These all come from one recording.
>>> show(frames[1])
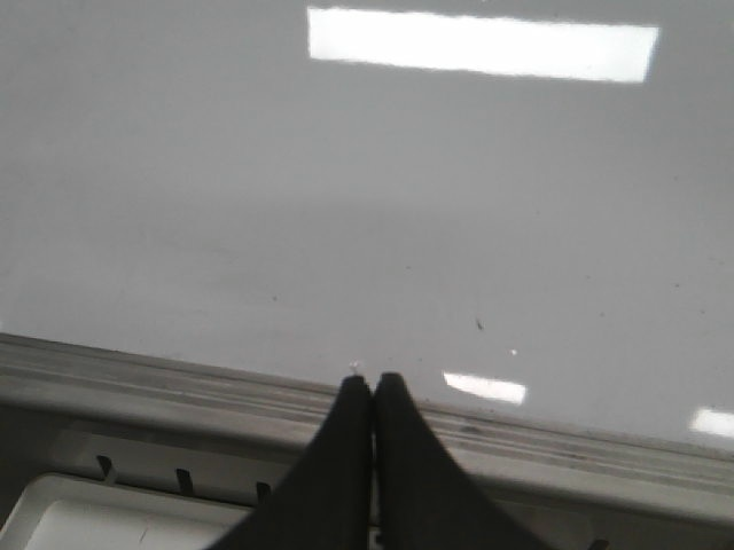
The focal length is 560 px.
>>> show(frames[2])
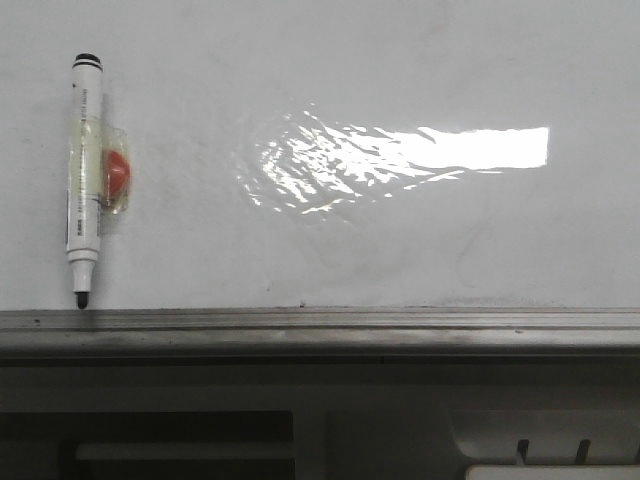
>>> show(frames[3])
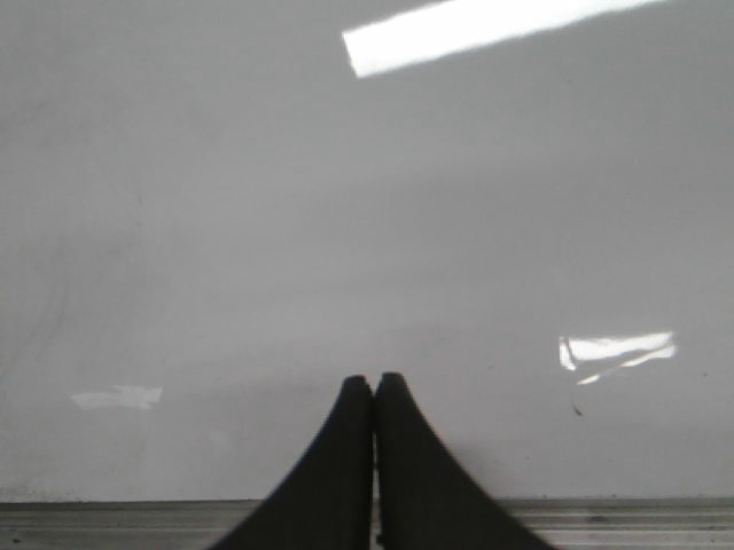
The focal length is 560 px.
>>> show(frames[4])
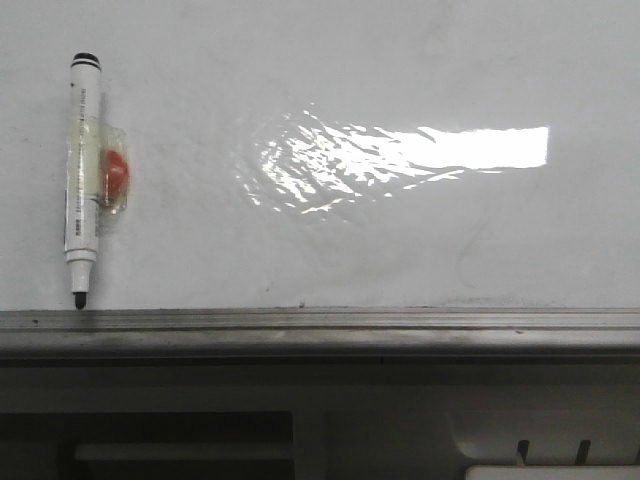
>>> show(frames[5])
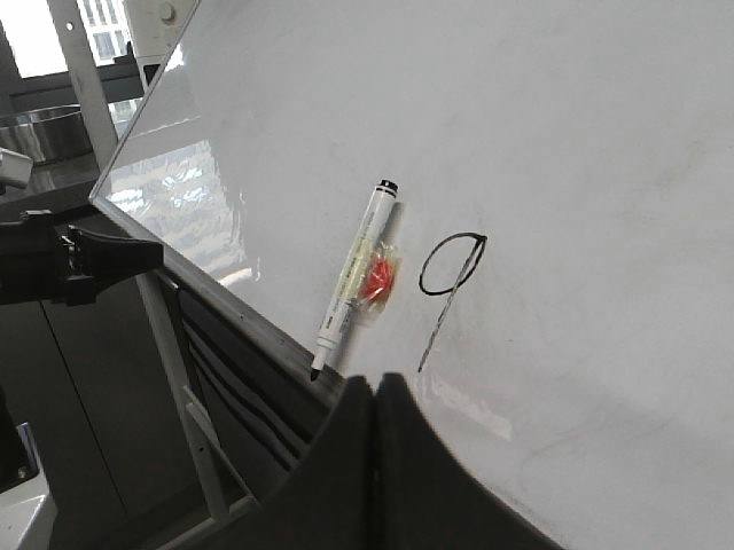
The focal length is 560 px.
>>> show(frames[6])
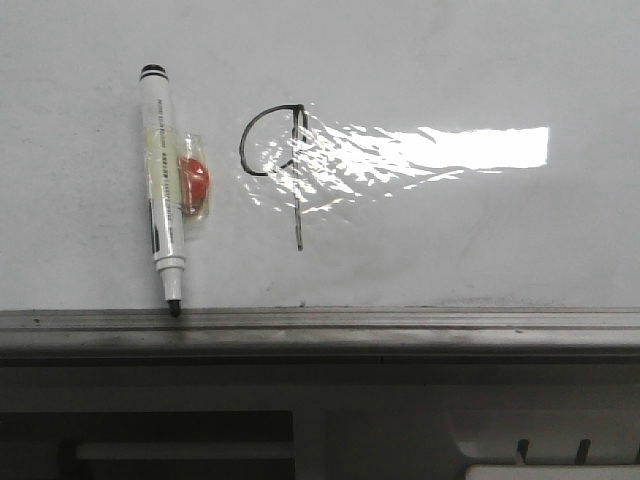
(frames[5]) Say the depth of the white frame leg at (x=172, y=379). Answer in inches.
Roughly 45.0 inches.

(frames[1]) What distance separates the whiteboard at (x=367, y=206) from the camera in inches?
Roughly 6.8 inches from the viewpoint.

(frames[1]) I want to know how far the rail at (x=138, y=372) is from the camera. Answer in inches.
Roughly 6.7 inches from the viewpoint.

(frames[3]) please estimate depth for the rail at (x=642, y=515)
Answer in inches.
Roughly 6.3 inches from the viewpoint.

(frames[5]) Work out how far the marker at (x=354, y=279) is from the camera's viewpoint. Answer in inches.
Around 14.2 inches.

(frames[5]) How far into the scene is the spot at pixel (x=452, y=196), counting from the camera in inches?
14.0 inches from the camera.

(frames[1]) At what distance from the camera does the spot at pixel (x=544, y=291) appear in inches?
Close to 6.6 inches.

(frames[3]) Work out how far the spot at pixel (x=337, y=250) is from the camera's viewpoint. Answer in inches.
It's 7.3 inches away.

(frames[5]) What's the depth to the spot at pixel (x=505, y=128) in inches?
13.6 inches or so.

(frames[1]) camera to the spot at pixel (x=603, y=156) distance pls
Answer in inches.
The depth is 6.7 inches.

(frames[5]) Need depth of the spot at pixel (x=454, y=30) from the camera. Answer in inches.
Close to 16.2 inches.

